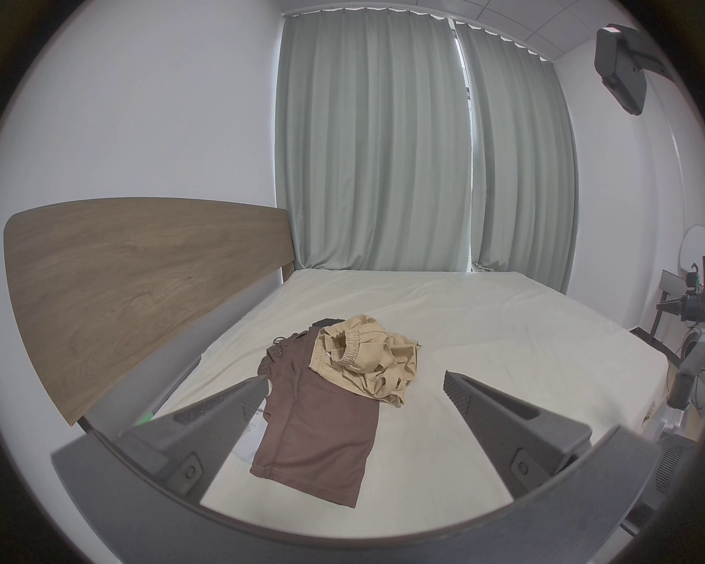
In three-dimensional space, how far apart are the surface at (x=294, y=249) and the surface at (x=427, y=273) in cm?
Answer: Approx. 105 centimetres.
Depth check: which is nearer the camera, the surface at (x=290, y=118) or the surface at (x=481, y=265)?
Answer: The surface at (x=290, y=118).
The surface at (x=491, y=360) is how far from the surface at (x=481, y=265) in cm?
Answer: Approx. 126 centimetres.
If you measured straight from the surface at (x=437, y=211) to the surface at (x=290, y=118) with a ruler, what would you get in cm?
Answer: Approx. 131 centimetres.
